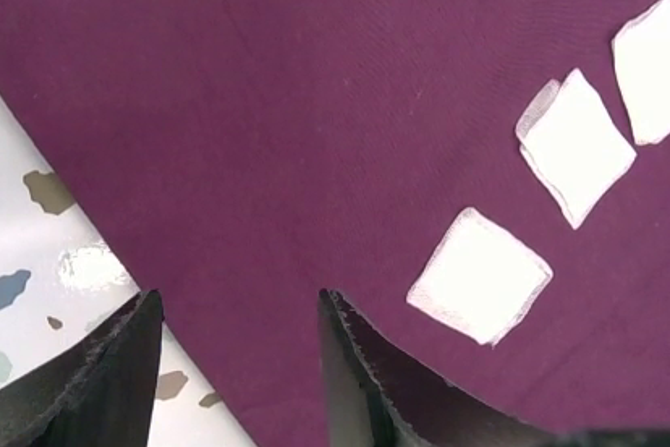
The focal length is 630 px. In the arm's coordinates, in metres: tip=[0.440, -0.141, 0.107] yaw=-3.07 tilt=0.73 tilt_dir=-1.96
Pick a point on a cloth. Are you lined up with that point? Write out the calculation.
Cloth: at (274, 29)
Going straight down, the gripper lands at: (159, 215)
Error right in the picture ≈ 0.045 m
Error up in the picture ≈ 0.066 m
Picture right, in the arm's axes = (cos(yaw), sin(yaw)) = (cos(-3.07), sin(-3.07)) = (-0.997, -0.072)
Picture up, in the arm's axes = (-sin(yaw), cos(yaw)) = (0.072, -0.997)
Move = error right × picture right + error up × picture up = 0.045 × (-0.997, -0.072) + 0.066 × (0.072, -0.997) = (-0.040, -0.069) m
Target = tip + move = (0.440, -0.141) + (-0.040, -0.069) = (0.400, -0.210) m
Distance to move = √((-0.040)² + (-0.069)²) = 0.080 m
Lined up (within 0.02 m)? 0.080 ≥ 0.02, so no
